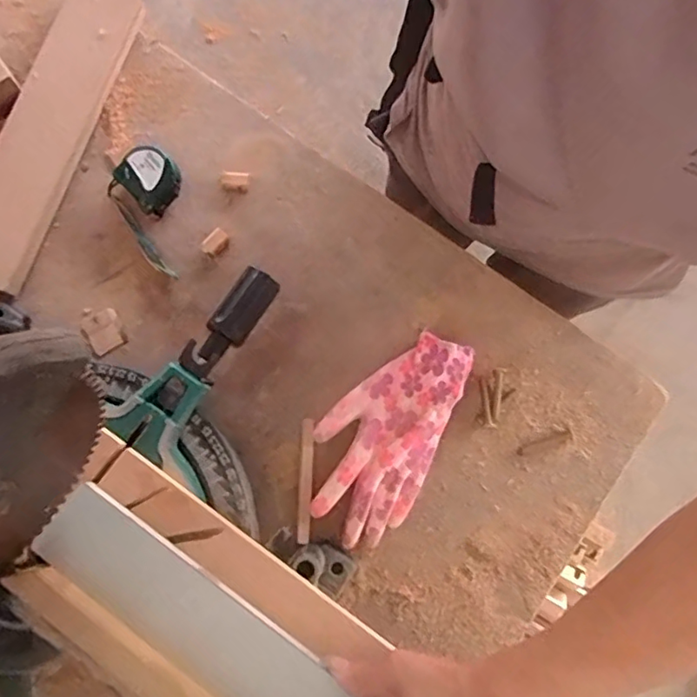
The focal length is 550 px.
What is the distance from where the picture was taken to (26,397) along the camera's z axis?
276mm

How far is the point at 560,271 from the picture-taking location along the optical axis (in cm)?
60.8

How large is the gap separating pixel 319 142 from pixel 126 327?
1.148 m

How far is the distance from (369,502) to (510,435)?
0.158 meters

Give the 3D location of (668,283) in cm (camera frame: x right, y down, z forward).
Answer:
(33.8, -6.8, 58.3)

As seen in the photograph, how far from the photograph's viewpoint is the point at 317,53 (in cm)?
165.5

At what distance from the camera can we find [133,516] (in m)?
0.445

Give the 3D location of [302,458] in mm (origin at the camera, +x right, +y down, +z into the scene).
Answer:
(-45, 107, 537)

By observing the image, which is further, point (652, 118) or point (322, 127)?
point (322, 127)

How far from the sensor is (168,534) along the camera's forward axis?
1.460ft

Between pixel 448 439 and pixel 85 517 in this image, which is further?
pixel 448 439

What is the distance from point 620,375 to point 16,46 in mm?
776

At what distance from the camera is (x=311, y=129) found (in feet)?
5.202

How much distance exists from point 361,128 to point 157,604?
55.14 inches

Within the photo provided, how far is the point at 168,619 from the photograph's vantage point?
0.414 metres

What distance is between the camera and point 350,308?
1.895ft

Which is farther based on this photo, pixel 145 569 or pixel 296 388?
pixel 296 388

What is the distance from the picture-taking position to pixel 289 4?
5.597 feet

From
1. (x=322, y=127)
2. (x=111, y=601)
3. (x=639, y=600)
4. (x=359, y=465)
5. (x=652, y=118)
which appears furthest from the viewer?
(x=322, y=127)

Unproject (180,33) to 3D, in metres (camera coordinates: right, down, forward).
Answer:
(-0.506, -0.947, 1.665)

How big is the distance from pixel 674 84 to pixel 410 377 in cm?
33.8

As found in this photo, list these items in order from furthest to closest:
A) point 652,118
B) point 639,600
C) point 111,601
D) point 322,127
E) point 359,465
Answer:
point 322,127
point 359,465
point 111,601
point 639,600
point 652,118

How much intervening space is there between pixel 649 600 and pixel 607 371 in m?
0.289
